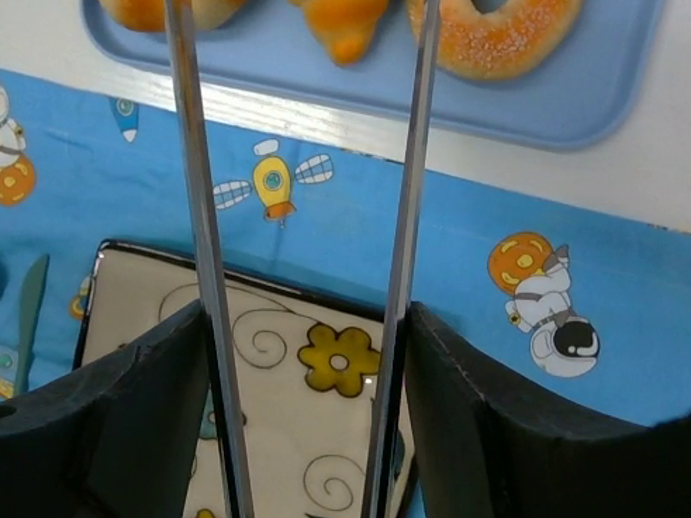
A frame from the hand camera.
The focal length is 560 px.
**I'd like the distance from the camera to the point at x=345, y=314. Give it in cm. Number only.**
30.1

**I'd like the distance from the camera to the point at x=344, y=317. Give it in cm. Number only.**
30.2

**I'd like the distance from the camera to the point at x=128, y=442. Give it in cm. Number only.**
8.9

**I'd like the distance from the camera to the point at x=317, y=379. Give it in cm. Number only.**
31.9

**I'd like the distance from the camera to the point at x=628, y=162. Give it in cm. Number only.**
28.9

